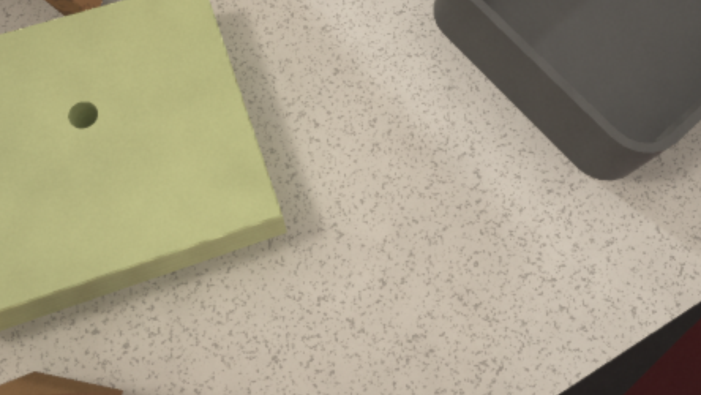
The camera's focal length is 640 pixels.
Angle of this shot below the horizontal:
74 deg
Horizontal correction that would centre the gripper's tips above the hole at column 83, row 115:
10.3 centimeters
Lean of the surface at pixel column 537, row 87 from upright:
0 deg
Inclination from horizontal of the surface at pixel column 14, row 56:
0 deg
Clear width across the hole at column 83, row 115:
0.8 centimeters
